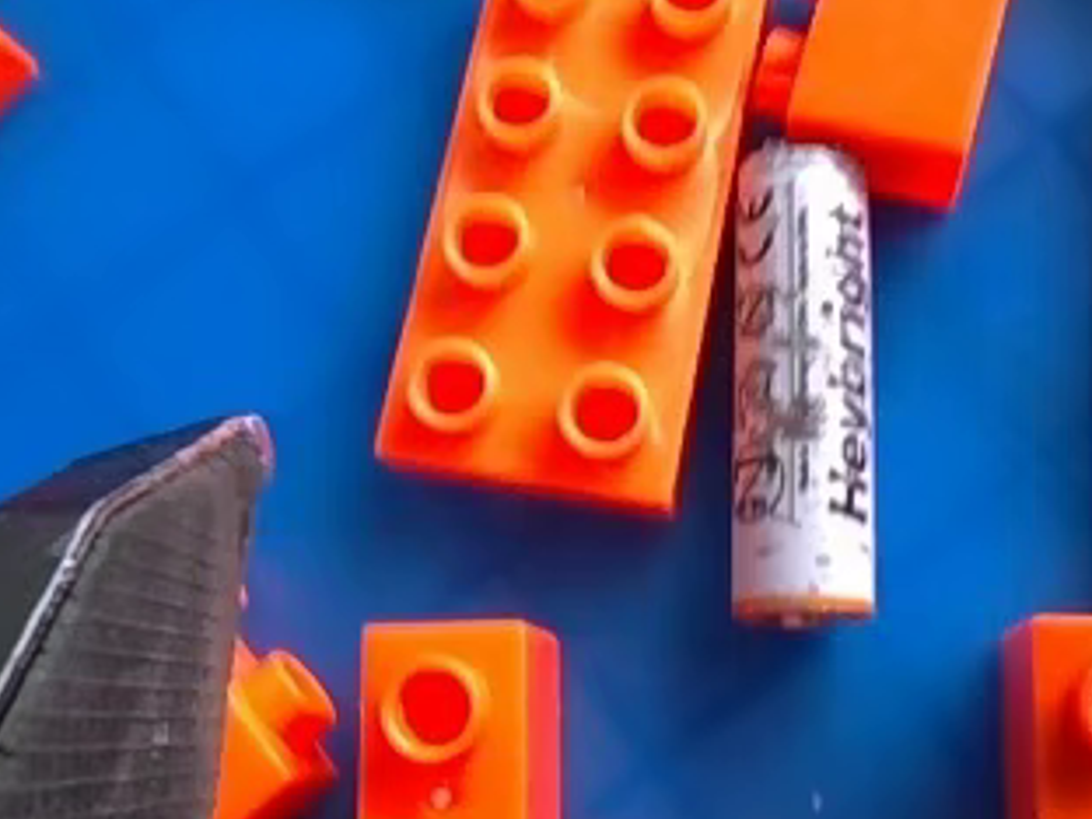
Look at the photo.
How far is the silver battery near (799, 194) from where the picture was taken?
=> 5.4 inches
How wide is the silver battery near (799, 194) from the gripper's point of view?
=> 0.5 inches
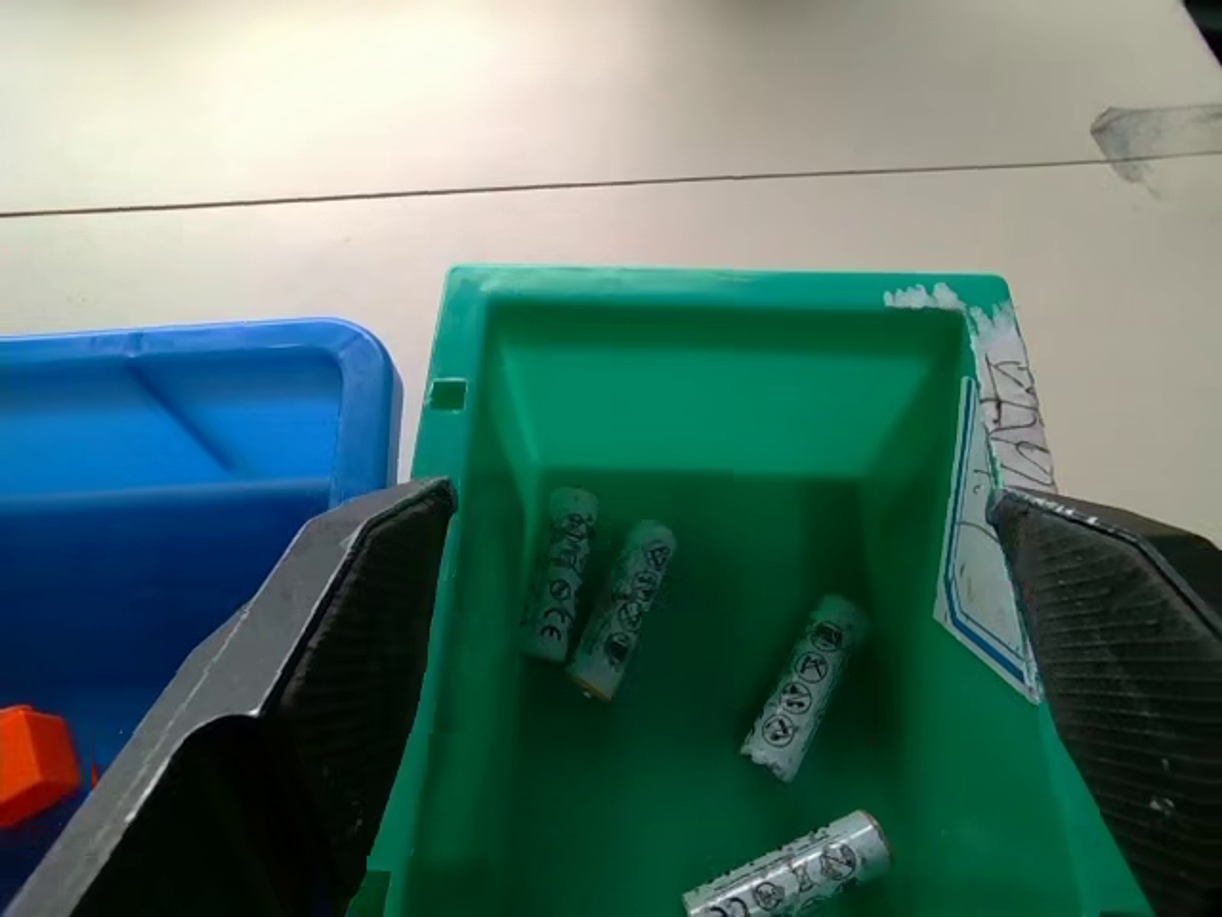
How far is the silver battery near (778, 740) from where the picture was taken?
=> 7.1 inches
